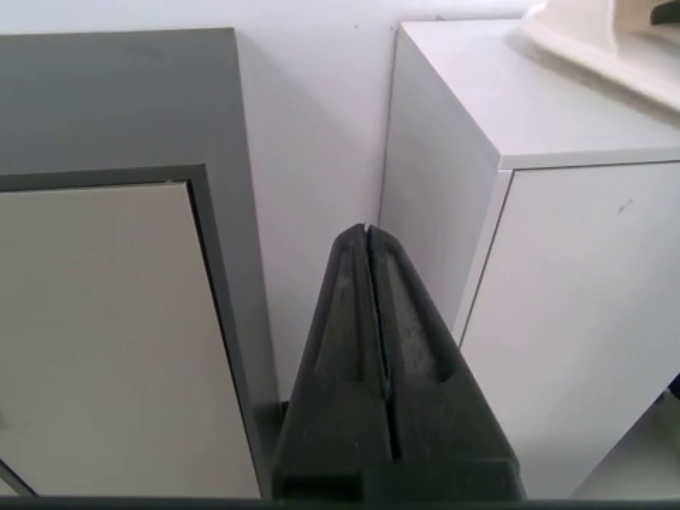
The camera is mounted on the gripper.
Q: Tell me the depth offset from pixel (x=531, y=298) to pixel (x=288, y=99). Tell me briefly.
A: It's 182 millimeters deeper.
Q: Answer this for the image: pixel (x=108, y=136) closer to the camera than pixel (x=106, y=405)?
A: Yep
Q: Compute the depth of pixel (x=227, y=332) in camera coordinates. Tell me briefly.
A: 412 millimeters or so.
Q: Find the distance between pixel (x=149, y=169) and pixel (x=529, y=201). Tell me briefly.
A: My estimate is 257 millimeters.
Q: how far pixel (x=531, y=298) from pixel (x=288, y=99)
Tell me briefly.
A: Best guess: 374 millimeters.
Q: Straight-line distance, pixel (x=227, y=332) to pixel (x=108, y=136)? Tell me briefly.
A: That's roughly 188 millimeters.
